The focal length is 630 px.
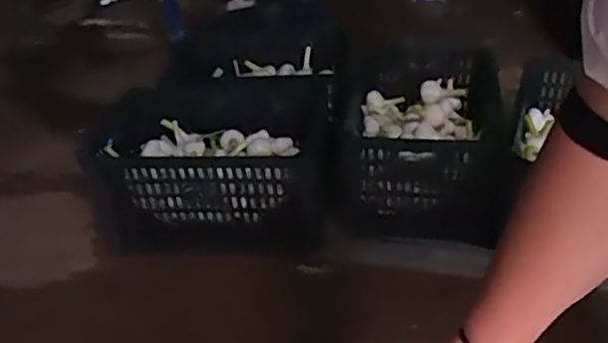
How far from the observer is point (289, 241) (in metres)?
1.202

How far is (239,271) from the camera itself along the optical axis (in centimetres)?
117.4

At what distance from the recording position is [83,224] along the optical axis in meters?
1.329

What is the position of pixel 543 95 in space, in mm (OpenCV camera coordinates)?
(524, -167, 1368)

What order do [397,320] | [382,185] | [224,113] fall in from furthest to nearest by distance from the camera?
[224,113]
[382,185]
[397,320]

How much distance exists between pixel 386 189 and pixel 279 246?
0.232 metres

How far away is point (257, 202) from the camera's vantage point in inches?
46.81

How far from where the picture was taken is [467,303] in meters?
1.069

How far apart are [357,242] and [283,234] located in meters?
0.142

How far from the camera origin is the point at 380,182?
1183 millimetres

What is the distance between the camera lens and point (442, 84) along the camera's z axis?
1441mm

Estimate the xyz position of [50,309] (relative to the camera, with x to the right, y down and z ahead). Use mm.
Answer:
(-468, 255, 1155)

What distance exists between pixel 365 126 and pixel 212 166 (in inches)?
14.95

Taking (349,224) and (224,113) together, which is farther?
(224,113)

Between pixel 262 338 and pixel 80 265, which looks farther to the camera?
pixel 80 265

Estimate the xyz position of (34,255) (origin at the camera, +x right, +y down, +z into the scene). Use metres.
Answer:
(-0.542, 0.169, 1.258)

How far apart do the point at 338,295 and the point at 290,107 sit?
0.462 meters

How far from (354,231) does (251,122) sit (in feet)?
1.143

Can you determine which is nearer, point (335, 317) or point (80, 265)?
point (335, 317)

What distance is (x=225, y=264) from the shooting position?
3.904ft

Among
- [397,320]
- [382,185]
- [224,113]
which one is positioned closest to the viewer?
[397,320]

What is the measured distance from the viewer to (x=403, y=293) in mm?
1098

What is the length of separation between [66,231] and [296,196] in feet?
1.670
